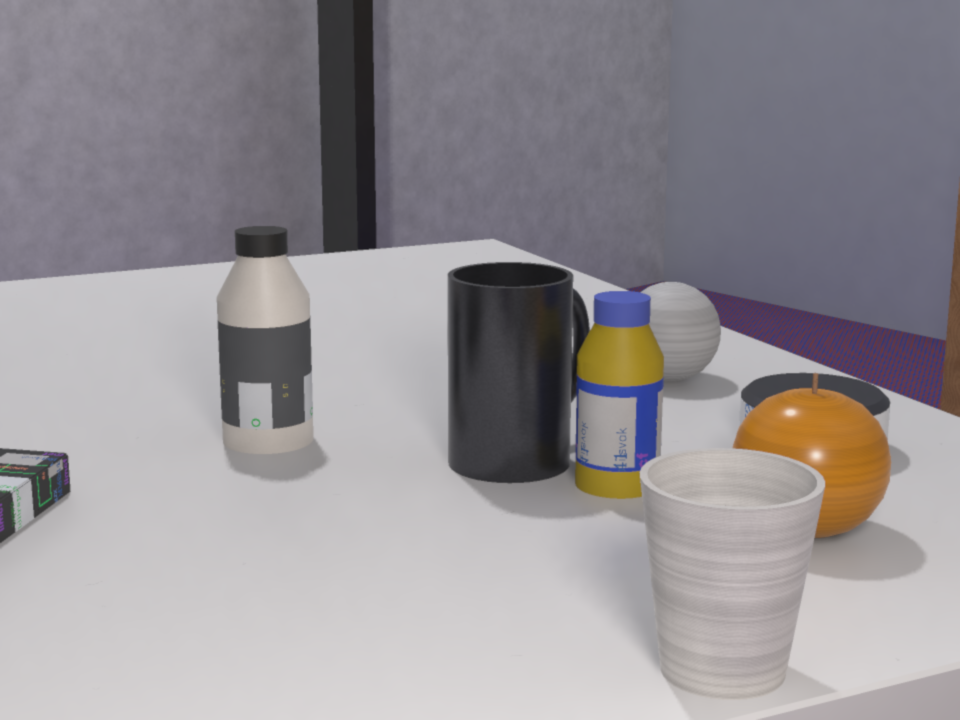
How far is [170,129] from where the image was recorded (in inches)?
147.05

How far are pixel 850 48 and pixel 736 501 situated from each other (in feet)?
13.11

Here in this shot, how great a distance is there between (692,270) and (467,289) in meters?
4.23

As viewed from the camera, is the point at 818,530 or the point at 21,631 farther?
the point at 818,530

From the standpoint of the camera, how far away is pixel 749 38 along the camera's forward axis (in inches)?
183.29

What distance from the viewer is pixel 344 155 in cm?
384.5

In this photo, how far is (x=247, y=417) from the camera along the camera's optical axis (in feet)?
2.90

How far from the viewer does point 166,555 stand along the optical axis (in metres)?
0.74

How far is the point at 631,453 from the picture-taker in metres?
0.81

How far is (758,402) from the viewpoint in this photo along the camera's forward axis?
2.872ft

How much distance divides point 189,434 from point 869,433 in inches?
15.99

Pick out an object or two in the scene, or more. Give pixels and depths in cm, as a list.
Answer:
- ball (683, 328): 100.0 cm
- bottle (264, 347): 87.2 cm

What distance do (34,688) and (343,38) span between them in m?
3.29

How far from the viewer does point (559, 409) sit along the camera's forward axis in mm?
844

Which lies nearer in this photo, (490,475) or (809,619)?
(809,619)

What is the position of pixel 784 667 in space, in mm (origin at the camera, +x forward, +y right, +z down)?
(609, 121, 122)

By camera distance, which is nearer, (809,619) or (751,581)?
(751,581)

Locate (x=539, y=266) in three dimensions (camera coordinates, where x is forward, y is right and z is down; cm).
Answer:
(87.2, 3.4, -5.3)
